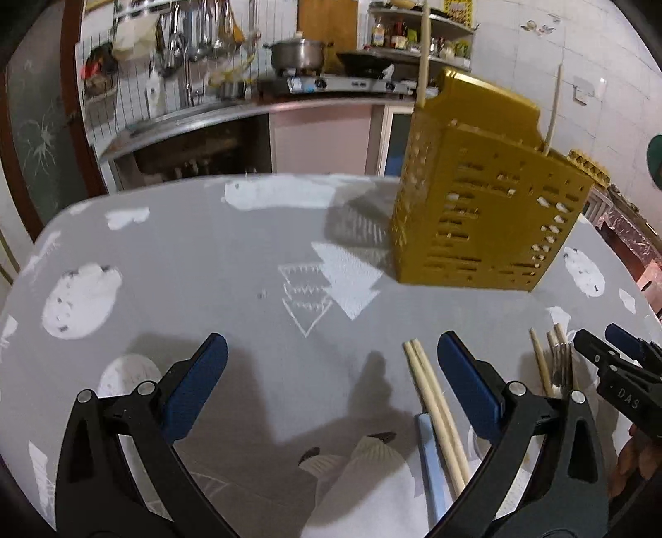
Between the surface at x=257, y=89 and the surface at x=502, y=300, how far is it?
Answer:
135.5 centimeters
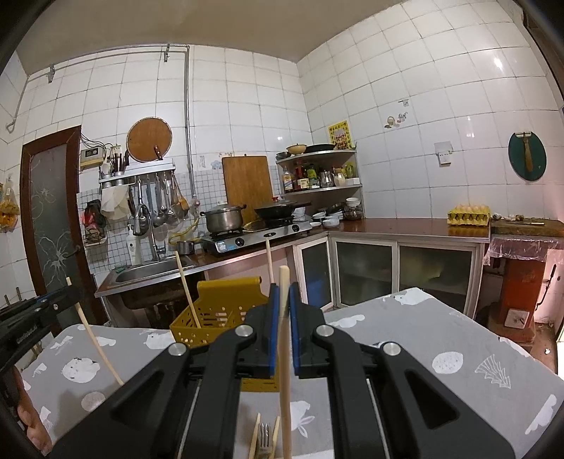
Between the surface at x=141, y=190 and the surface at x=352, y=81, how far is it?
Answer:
205.3 centimeters
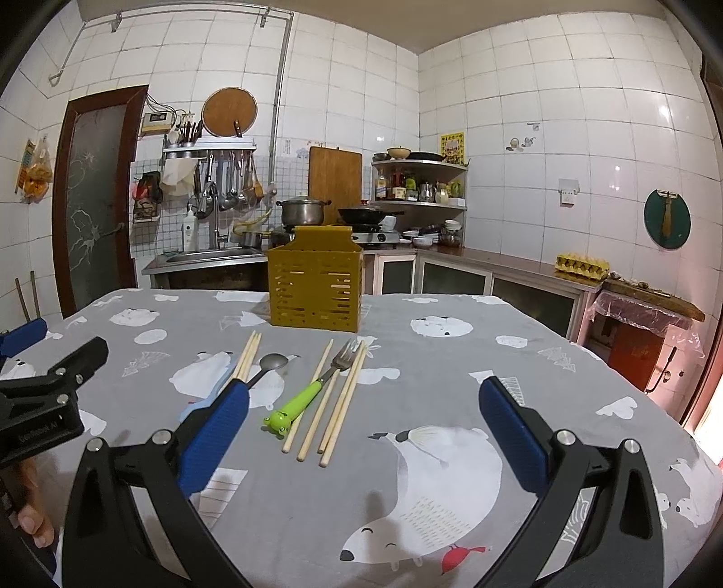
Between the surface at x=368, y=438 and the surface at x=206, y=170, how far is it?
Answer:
172.2 centimeters
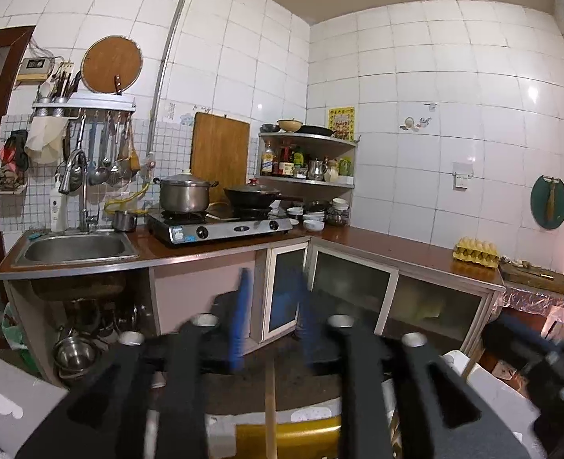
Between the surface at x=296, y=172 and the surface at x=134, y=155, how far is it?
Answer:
110.5 centimeters
